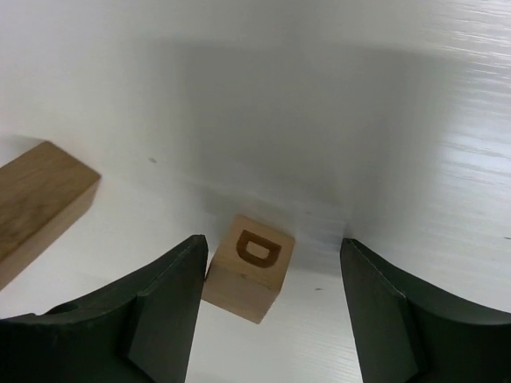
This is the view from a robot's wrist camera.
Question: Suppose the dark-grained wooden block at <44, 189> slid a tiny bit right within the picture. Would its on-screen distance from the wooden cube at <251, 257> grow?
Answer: no

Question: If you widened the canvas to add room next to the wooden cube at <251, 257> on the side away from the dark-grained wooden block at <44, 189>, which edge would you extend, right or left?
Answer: right

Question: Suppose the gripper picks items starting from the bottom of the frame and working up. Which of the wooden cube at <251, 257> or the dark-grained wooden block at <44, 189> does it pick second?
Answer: the dark-grained wooden block

